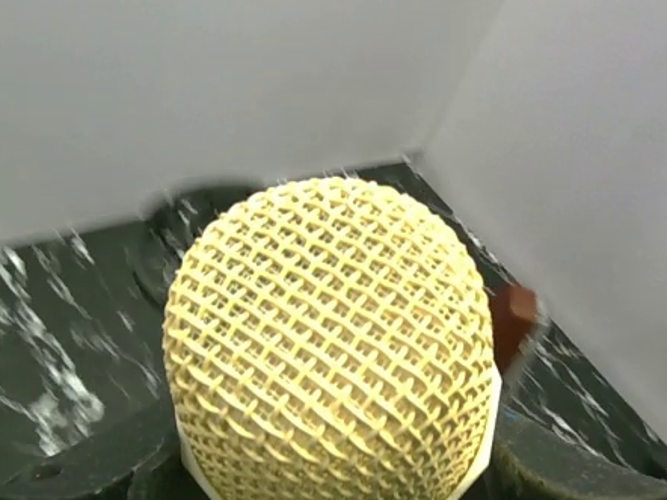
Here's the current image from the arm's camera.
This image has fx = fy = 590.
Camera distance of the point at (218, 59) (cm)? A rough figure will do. About 61 cm.
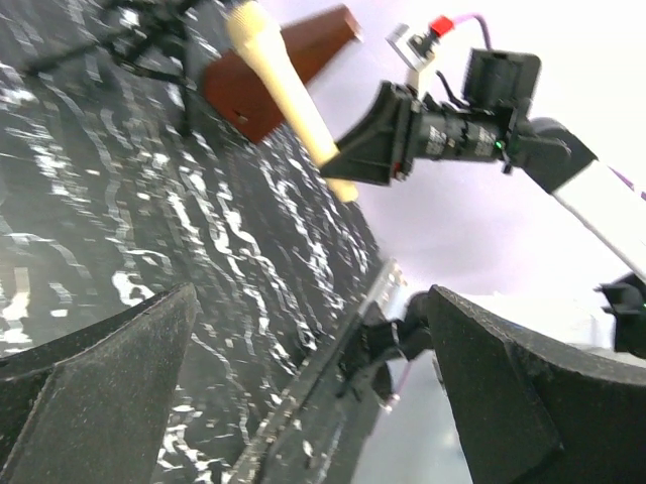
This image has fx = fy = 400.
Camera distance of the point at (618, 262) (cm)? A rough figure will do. About 74 cm.
